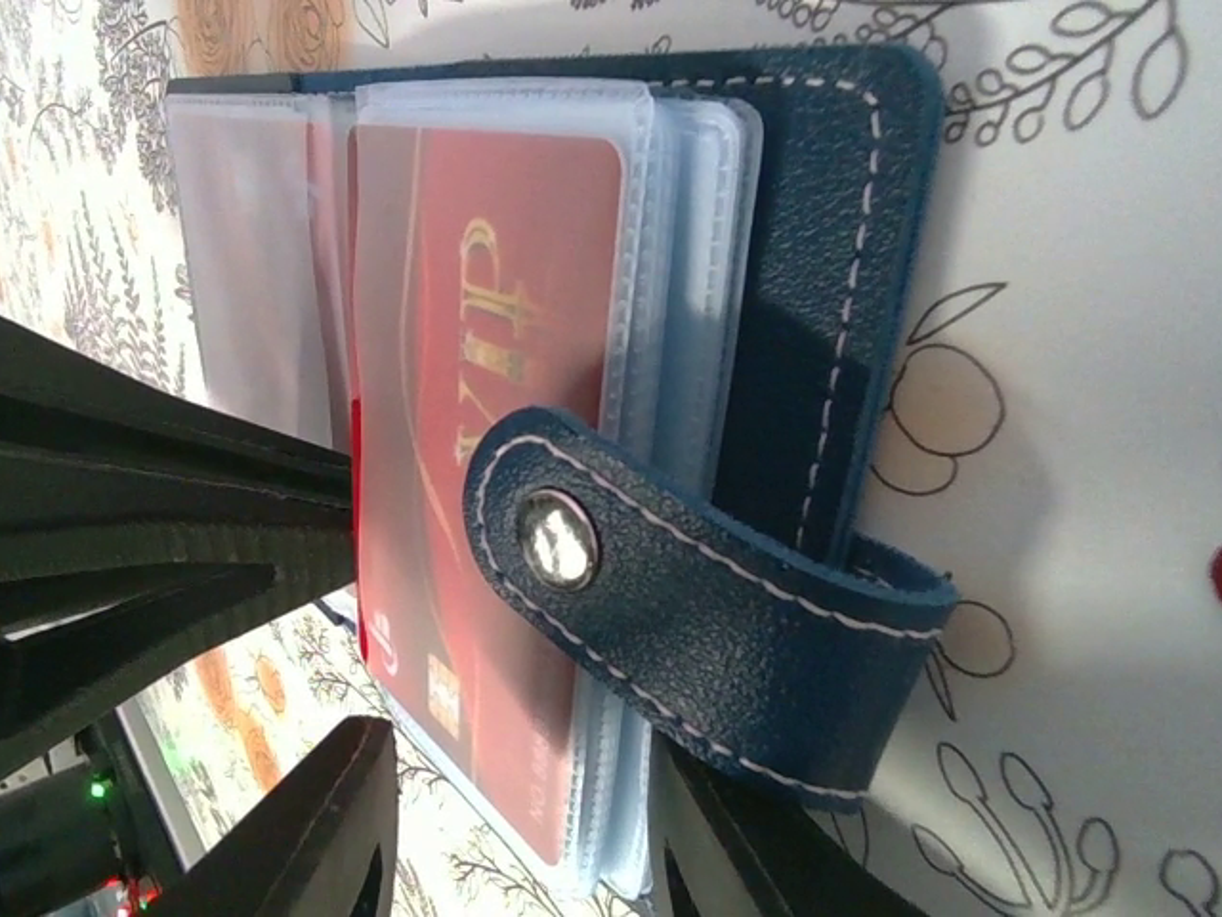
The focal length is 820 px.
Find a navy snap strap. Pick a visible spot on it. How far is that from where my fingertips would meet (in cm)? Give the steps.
Where the fingertips would meet: at (533, 757), depth ≈ 9.5 cm
Navy snap strap: at (758, 648), depth ≈ 6.6 cm
Ahead = object depth − fingertip depth = 6.6 − 9.5 = -2.9 cm
Right of the fingertips ≈ 1.7 cm
Down from the fingertips ≈ -1.9 cm
Distance = √(ahead² + right² + down²) = √((-2.9)² + 1.7² + (-1.9)²) = 3.9 cm
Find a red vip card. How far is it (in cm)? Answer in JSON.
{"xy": [487, 209], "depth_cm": 8.8}
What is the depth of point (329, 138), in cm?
11.6
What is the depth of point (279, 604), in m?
0.137
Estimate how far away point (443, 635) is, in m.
0.114
